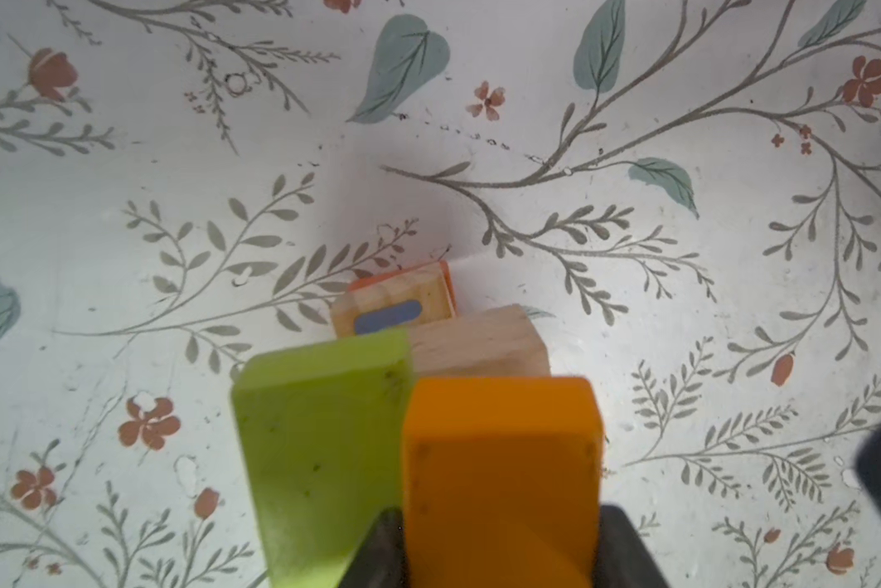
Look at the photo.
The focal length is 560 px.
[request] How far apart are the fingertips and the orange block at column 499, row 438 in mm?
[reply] 27 mm
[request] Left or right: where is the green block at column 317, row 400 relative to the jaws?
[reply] Left
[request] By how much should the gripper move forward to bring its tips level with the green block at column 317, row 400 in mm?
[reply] 11 mm
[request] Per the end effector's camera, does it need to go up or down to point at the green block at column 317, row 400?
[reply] Up
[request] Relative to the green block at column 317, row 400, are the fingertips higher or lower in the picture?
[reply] Lower
